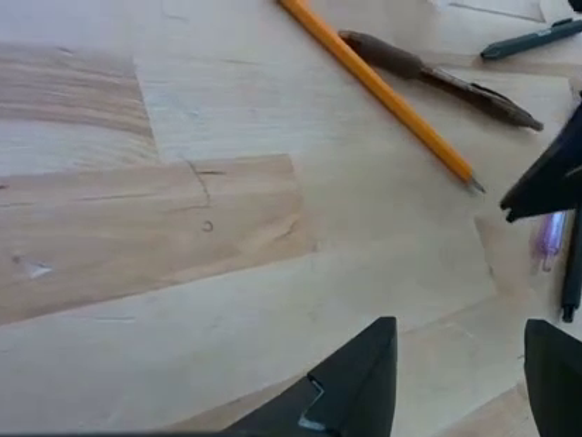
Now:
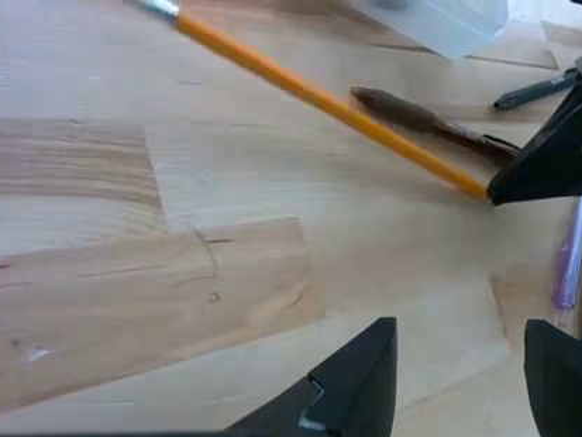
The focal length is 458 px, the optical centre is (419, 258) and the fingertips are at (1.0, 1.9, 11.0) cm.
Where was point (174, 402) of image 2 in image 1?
[173, 322]
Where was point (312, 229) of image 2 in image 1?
[302, 166]
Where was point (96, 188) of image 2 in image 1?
[88, 116]
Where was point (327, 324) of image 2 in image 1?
[319, 257]
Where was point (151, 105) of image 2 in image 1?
[140, 37]
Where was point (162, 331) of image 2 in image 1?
[158, 256]
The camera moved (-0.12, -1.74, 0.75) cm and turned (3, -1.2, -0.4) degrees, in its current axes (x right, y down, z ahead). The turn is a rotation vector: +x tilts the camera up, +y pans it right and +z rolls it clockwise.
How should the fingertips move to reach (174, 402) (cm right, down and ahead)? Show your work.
Match in image 1: (173, 322)
Lens distortion: small
With the camera's turn undone = (173, 322) rotated by (-3, 1.2, 0.4) degrees = (183, 344)
Shift in y = 344 - 402 = -58 px
Pixels from centre = 344 - 258 = 86 px
Depth = (focal length * move down - pixels from centre * move ahead) / shift = (458 * (-1.74) - 86 * 0.75) / (-58) = (-796.92 - 64.5) / (-58) = -861.42 / (-58) = 14.9 cm
Right of the camera = (x - centre x) * depth / focal length = (174 - 419) * 14.9 / 458 = -8.0 cm
Down from the camera = (y - centre y) * depth / focal length = (402 - 258) * 14.9 / 458 = 4.7 cm
From the fingertips = (right, down, depth) - fingertips = (-8.0, 4.7, 14.9) - (1.0, 1.9, 11.0) = (-9.0, 2.8, 3.9) cm
Between the fingers? no
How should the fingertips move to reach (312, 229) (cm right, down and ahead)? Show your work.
Match in image 1: (302, 166)
Lens distortion: small
With the camera's turn undone = (302, 166) rotated by (-3, 1.2, 0.4) degrees = (314, 190)
Shift in y = 190 - 229 = -39 px
Pixels from centre = 190 - 258 = -68 px
Depth = (focal length * move down - pixels from centre * move ahead) / shift = (458 * (-1.74) - (-68) * 0.75) / (-39) = (-796.92 - (-51)) / (-39) = -745.92 / (-39) = 19.1 cm
Right of the camera = (x - centre x) * depth / focal length = (312 - 419) * 19.1 / 458 = -4.5 cm
Down from the camera = (y - centre y) * depth / focal length = (229 - 258) * 19.1 / 458 = -1.2 cm
From the fingertips = (right, down, depth) - fingertips = (-4.5, -1.2, 19.1) - (1.0, 1.9, 11.0) = (-5.5, -3.1, 8.1) cm
Between the fingers? no
